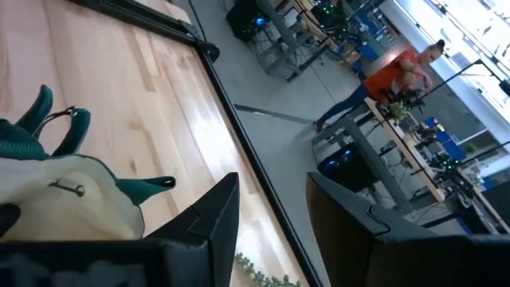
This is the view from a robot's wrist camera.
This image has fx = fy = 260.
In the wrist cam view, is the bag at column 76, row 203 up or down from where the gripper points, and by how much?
71 millimeters down
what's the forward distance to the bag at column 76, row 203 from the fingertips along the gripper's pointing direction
91 millimeters
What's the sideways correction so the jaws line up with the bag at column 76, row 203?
162 millimeters left
